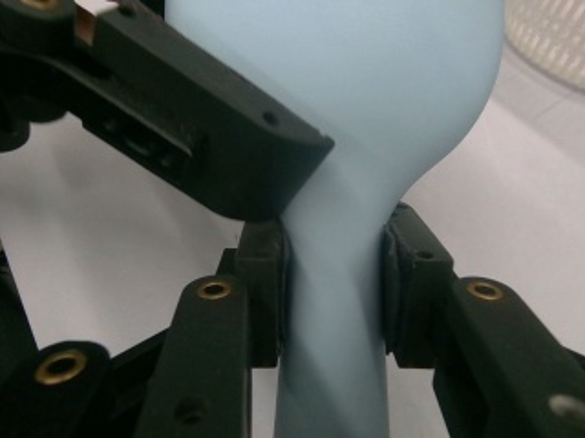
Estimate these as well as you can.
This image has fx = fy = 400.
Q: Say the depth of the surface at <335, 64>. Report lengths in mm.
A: I'd say 65 millimeters.
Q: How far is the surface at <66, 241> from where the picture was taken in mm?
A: 183 millimeters.
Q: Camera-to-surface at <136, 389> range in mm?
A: It's about 64 millimeters away.
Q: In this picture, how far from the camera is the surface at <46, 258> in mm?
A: Approximately 179 millimeters.
